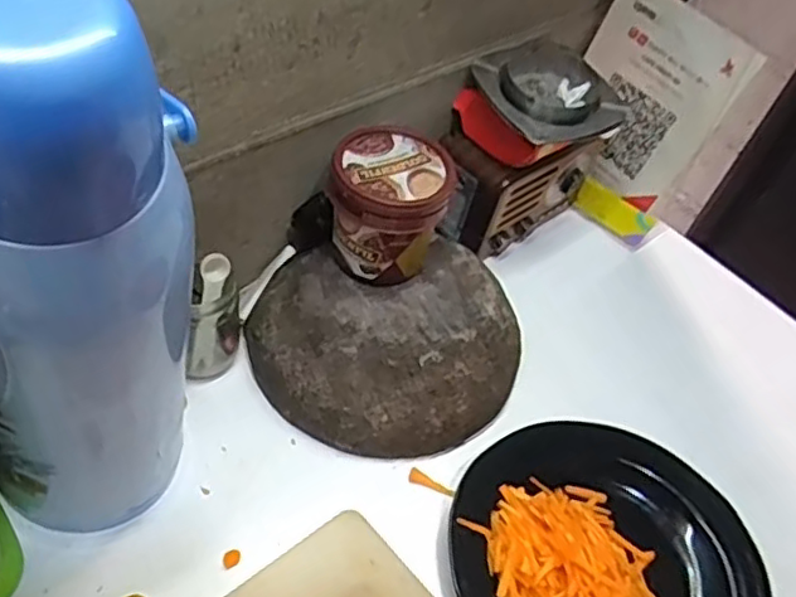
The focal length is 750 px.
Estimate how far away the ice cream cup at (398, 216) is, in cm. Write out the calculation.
Endpoints: (390, 127), (390, 285)
Real span ≈ 12.8 cm
Apparent span = 285 − 127 = 158 px
Distance = focal length × real span ÷ apparent span = 750 × 12.8 ÷ 158 = 60.8 cm
